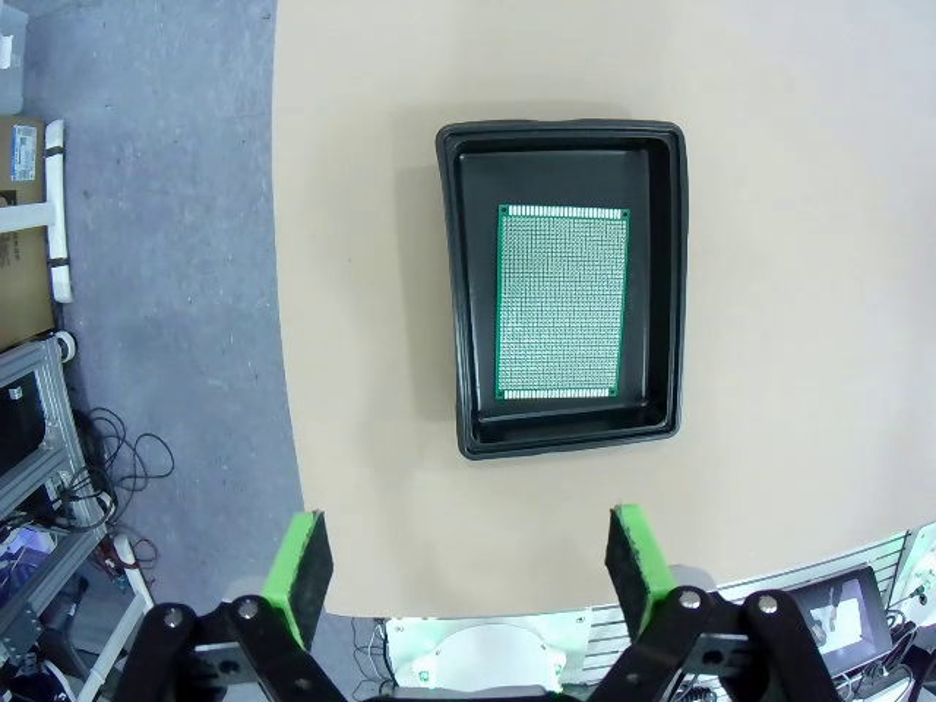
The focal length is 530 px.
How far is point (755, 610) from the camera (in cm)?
8.8
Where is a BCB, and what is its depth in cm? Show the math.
Location: (563, 300)
Edge pixels: (560, 396), (564, 206)
Size in the image = sqrt((564 - 560)^2 + (396 - 206)^2) = 190 px
Actual size: about 11.8 cm
Distance = focal length * actual size / size in the image = 530 * 11.8 / 190 = 32.9 cm
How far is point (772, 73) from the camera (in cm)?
27.7
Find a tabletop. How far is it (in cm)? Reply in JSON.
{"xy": [819, 483], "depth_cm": 37.5}
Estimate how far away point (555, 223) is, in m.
0.300
